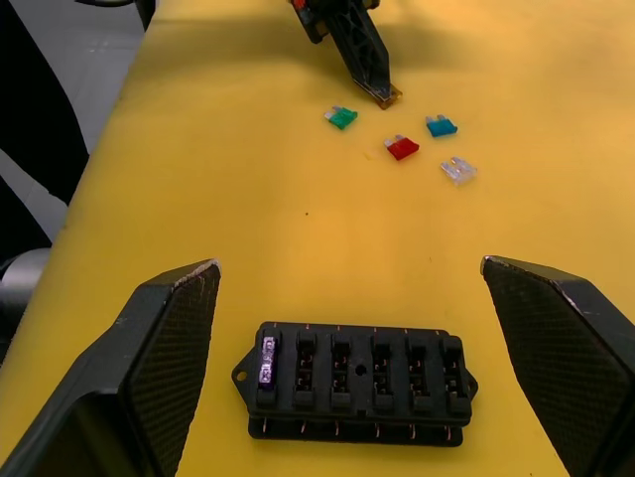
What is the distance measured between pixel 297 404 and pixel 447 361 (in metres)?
0.065

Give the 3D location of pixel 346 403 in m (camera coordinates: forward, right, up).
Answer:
(0.148, 0.012, -0.062)

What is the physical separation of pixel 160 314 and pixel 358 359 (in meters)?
0.110

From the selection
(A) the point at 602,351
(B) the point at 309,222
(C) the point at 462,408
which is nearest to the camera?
(A) the point at 602,351

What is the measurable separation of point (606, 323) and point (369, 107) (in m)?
0.239

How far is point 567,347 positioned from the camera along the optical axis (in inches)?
2.75

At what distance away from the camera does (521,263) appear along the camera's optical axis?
91 millimetres

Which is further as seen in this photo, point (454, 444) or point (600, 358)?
point (454, 444)

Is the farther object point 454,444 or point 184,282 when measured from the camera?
point 454,444

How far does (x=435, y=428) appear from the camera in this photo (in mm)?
164

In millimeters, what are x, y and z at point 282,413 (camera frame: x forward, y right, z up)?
(151, -13, -68)

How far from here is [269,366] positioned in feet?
0.498

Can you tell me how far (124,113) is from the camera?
0.901 ft

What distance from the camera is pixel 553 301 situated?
0.074 m

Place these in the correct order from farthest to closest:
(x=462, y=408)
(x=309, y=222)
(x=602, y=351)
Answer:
(x=309, y=222), (x=462, y=408), (x=602, y=351)

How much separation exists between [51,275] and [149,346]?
189mm

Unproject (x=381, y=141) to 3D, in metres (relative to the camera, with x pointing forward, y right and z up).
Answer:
(0.261, 0.045, 0.066)

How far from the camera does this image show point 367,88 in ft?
0.918

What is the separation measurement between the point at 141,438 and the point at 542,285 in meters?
0.078

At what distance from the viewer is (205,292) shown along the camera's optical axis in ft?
0.303

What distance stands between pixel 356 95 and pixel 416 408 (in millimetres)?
218

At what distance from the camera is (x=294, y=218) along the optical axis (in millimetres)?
227
